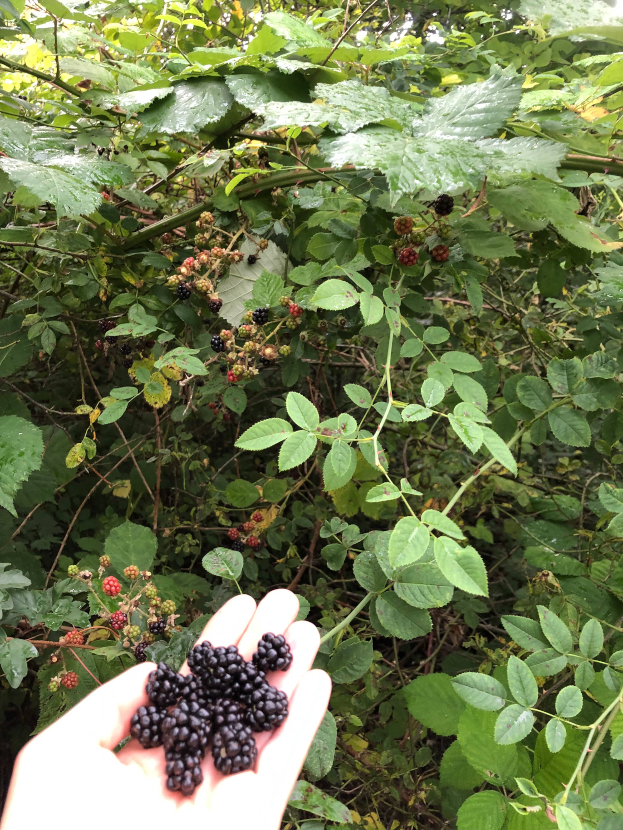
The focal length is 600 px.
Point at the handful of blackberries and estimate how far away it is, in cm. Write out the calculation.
Position in the image: (213, 709)
Endpoints: (145, 748), (289, 647)
Span in the image = √((289 − 145)² + (748 − 647)²) = 176 px
Physical span ≈ 7.4 cm
Depth = focal length × physical span ÷ span in the image = 600 × 7.4 ÷ 176 = 25.2 cm
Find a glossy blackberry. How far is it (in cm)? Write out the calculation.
Position in the image: (186, 729)
Endpoints: (180, 755), (193, 703)
Span in the image = √((193 − 180)² + (755 − 703)²) = 54 px
Physical span ≈ 2.2 cm
Depth = focal length × physical span ÷ span in the image = 600 × 2.2 ÷ 54 = 24.4 cm
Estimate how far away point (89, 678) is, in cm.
28.0
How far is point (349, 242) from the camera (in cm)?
29.6
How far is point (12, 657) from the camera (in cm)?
24.3
